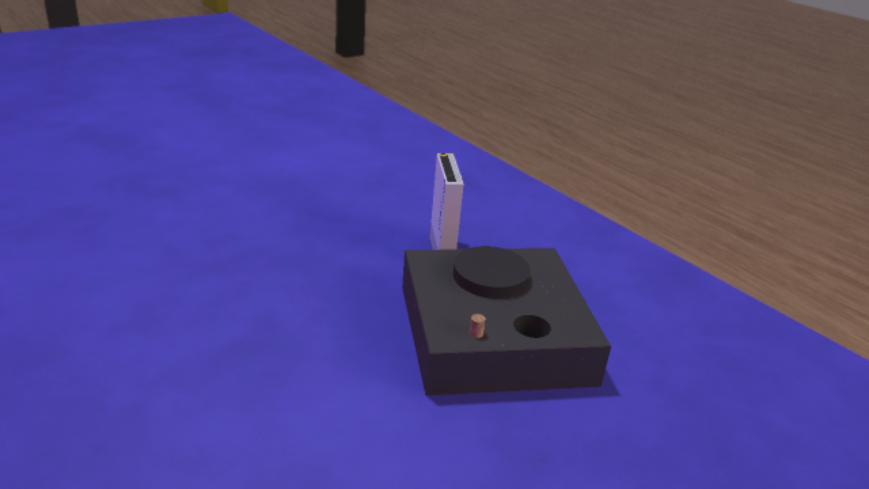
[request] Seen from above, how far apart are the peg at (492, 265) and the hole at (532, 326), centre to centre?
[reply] Approximately 4.4 cm.
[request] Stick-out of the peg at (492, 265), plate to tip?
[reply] Approximately 0.7 cm.
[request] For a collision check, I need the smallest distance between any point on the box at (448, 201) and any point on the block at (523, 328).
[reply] Approximately 1.4 cm.
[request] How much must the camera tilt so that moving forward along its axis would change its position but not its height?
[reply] Approximately 30 degrees.
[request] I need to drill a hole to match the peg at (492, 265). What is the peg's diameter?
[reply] Approximately 4.0 cm.
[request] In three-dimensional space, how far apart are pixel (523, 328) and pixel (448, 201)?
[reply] Approximately 8.7 cm.
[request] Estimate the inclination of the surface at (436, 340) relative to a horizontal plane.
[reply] Approximately 0 degrees.
